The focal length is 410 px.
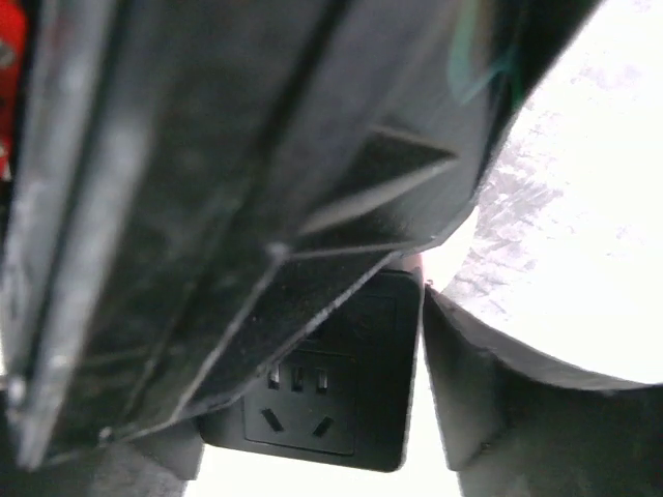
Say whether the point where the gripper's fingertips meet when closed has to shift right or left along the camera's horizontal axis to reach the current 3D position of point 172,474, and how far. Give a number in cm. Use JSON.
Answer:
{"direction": "left", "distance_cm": 2.9}

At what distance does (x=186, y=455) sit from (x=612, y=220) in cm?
18.5

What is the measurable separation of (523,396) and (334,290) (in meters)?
0.031

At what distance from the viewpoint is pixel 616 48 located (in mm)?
153

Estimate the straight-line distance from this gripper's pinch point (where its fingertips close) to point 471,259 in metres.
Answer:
0.078

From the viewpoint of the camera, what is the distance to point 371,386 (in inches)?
3.94

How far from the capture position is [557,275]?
0.187 meters

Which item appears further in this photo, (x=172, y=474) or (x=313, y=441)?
(x=313, y=441)

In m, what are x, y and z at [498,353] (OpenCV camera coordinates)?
(0.034, 0.023, 0.086)

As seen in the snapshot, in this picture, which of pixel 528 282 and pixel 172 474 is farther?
pixel 528 282

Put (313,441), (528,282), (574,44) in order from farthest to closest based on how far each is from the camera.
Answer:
1. (528,282)
2. (574,44)
3. (313,441)

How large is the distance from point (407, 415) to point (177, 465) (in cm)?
5.4

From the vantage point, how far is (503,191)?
0.577 feet

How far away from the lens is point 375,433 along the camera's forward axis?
10.3cm

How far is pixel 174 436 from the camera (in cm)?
8.5

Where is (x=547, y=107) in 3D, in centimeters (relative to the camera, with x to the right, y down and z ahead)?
(8.4, -5.6, 16.2)

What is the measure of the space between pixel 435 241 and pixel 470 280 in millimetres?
112

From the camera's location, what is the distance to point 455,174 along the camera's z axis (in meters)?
0.066

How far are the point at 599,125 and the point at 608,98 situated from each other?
0.41 inches

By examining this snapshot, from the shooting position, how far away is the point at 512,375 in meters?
0.072

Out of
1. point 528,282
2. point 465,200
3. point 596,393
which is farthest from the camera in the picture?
point 528,282

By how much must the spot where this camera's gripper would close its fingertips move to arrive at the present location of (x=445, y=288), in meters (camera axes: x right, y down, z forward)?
(0.056, 0.002, 0.045)

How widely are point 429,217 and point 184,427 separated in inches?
2.82

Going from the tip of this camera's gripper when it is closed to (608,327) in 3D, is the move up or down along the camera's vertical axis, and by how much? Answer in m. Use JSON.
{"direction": "down", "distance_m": 0.021}

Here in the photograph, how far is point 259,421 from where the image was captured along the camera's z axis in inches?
4.20

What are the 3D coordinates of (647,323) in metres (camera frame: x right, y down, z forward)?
(0.147, 0.037, 0.191)

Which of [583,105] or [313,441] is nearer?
[313,441]
